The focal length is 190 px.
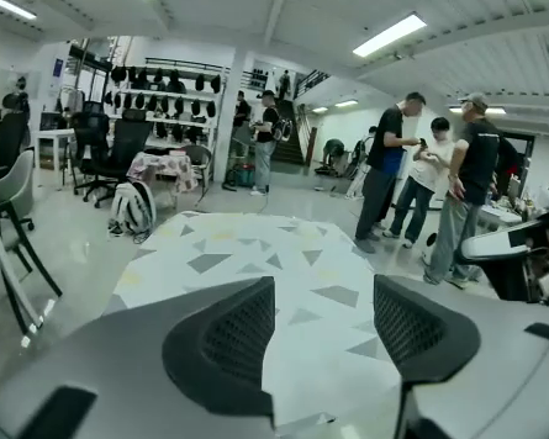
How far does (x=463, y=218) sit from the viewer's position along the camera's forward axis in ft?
3.342

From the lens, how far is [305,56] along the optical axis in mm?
2831

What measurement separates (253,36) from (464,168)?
158.72 inches

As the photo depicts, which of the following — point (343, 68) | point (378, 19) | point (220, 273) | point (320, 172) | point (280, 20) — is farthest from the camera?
point (320, 172)

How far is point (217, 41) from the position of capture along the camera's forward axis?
103.73 inches

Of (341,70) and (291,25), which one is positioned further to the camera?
(341,70)

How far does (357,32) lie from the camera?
1.756 m

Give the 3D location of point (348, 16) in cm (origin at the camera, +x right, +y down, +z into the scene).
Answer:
(81.3, -271.2, 147.4)

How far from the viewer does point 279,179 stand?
4.014m

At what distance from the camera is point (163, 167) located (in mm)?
1672

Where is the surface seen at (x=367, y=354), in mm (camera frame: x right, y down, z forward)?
(158, 269, 300)

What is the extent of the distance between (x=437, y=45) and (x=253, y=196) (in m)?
3.592

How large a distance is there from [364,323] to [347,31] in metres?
3.483

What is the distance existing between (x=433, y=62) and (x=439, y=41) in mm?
784

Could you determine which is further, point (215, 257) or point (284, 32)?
point (284, 32)

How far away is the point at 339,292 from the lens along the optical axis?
45.8 cm

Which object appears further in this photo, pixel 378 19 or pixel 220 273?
pixel 378 19

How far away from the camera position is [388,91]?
3343 millimetres

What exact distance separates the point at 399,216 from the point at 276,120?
232.8 cm

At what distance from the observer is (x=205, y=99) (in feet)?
8.683

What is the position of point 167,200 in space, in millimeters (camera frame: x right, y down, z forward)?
(-1468, -218, 2507)

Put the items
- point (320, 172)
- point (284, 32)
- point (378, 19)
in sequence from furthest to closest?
point (320, 172) > point (284, 32) > point (378, 19)

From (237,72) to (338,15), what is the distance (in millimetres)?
2093
